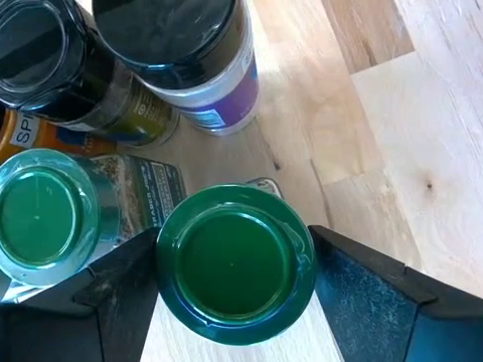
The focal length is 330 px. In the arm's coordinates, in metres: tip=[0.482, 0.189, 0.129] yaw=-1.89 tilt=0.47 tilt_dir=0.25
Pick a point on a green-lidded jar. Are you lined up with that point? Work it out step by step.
Green-lidded jar: at (234, 262)
Going straight down, the gripper lands at: (237, 240)
Error right in the image ≈ 0.004 m
Error up in the image ≈ -0.003 m
Image right, in the arm's axes = (cos(yaw), sin(yaw)) = (cos(-1.89), sin(-1.89)) = (-0.314, -0.949)
Image up, in the arm's axes = (-sin(yaw), cos(yaw)) = (0.949, -0.314)
Move = error right × image right + error up × image up = 0.004 × (-0.314, -0.949) + (-0.003) × (0.949, -0.314) = (-0.004, -0.003) m
Goal = tip + move = (0.482, 0.189) + (-0.004, -0.003) = (0.478, 0.186) m
Length of the move = √((-0.004)² + (-0.003)²) = 0.005 m
Lined up (within 0.02 m)? 0.005 < 0.02, so yes
